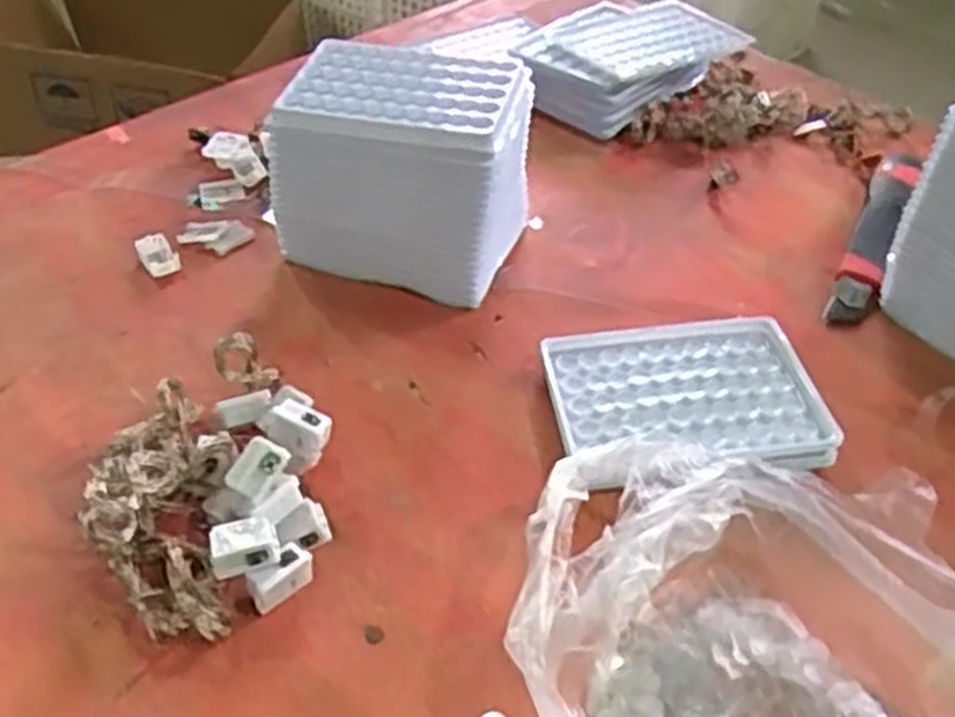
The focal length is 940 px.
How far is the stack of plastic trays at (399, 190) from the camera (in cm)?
54.9
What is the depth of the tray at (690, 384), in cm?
48.0
